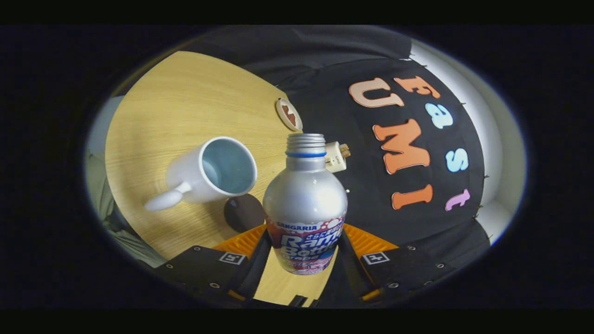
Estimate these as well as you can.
Someone told to hand over the right one of the dark disc @ (243, 212) and the white plug @ (337, 157), as seen in this photo, gives the dark disc @ (243, 212). Was that wrong? yes
If the picture loses rows of pixels from its bottom, does the dark disc @ (243, 212) outlast the white plug @ (337, 157)? no
If this image loads line by line from the top down, which of the dark disc @ (243, 212) or the white plug @ (337, 157) appears on screen first? the white plug
If the only one of the dark disc @ (243, 212) and the white plug @ (337, 157) left unmoved is the one nearest the lens, is the dark disc @ (243, 212) left unmoved? yes
